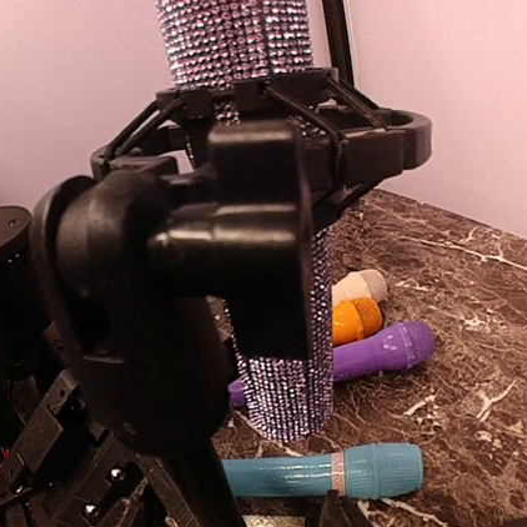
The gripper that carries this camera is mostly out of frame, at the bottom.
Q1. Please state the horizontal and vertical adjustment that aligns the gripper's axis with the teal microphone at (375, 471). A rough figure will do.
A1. Right 10 centimeters, down 15 centimeters

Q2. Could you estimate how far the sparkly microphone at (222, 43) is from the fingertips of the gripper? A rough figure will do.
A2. ~11 centimeters

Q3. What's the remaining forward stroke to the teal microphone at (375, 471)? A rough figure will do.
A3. ~14 centimeters

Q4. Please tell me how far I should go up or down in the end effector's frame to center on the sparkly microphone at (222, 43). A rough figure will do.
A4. Up 10 centimeters

